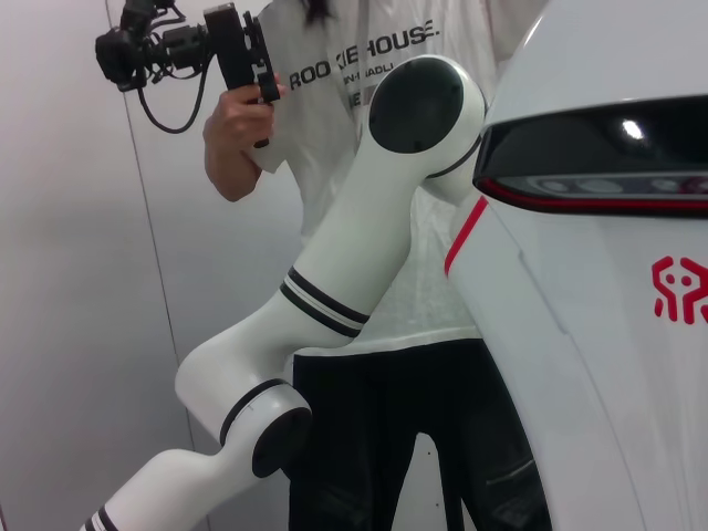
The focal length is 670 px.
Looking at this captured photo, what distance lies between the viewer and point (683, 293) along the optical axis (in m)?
0.270

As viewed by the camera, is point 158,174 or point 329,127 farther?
point 158,174

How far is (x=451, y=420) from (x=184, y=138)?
2.272ft

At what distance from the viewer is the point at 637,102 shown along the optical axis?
22.7cm

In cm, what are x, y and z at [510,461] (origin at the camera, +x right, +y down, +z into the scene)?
(20.2, 23.9, 83.8)

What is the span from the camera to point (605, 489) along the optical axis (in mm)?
330

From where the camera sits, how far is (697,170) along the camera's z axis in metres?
0.215

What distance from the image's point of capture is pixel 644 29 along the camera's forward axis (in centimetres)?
23.3

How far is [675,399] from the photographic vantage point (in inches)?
11.24

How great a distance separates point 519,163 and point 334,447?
2.301 ft

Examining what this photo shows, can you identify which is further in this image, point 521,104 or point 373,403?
point 373,403

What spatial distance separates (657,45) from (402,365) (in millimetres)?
679

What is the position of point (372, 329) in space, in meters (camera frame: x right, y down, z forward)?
(0.032, 0.076, 0.844)

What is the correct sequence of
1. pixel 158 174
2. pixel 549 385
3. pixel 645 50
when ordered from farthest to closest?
pixel 158 174
pixel 549 385
pixel 645 50

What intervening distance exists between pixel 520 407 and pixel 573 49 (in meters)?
0.202

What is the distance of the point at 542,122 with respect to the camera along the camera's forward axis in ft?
0.851

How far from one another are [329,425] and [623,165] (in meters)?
0.726

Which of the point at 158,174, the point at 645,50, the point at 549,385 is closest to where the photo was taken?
the point at 645,50

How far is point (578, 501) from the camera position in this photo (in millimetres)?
350

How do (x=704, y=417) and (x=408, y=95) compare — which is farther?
(x=408, y=95)

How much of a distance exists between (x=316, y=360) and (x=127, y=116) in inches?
21.98

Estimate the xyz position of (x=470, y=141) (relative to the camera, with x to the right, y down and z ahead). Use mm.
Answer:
(80, -83, 436)

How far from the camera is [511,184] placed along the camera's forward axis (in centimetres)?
28.3
